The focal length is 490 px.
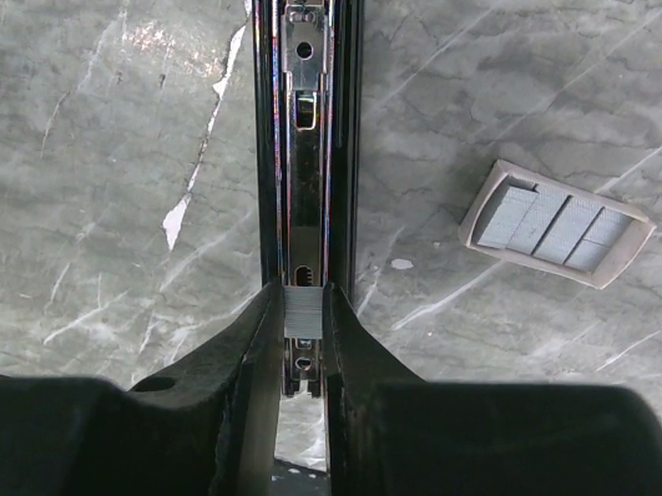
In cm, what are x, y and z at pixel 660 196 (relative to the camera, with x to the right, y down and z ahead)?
(11.7, -1.8, 17.4)

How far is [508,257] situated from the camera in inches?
7.02

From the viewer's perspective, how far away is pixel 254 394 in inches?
3.24

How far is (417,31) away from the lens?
0.479 ft

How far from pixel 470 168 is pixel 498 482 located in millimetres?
150

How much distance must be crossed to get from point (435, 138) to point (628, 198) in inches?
2.93

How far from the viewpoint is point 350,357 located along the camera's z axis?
89 millimetres

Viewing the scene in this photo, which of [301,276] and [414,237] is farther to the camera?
[414,237]

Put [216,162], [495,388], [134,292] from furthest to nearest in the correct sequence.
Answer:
[134,292] > [216,162] > [495,388]

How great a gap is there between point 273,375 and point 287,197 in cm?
6.1

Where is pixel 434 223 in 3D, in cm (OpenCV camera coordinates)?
(3.8, -0.9, 18.1)

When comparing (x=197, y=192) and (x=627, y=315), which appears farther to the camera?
(x=627, y=315)

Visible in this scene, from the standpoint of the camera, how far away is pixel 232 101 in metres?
0.158

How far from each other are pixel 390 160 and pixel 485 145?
0.105 ft

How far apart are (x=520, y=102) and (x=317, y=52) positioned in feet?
0.234

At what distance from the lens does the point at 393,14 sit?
0.144 metres

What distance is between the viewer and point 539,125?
0.161 metres

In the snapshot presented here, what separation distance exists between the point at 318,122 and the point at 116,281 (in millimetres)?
113

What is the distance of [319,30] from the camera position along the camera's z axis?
12.4 centimetres

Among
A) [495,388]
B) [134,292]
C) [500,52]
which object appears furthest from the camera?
[134,292]

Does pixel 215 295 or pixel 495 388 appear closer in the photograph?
pixel 495 388

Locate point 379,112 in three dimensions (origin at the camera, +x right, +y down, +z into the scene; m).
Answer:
(0.016, -0.044, 0.159)

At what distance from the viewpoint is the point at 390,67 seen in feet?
0.498
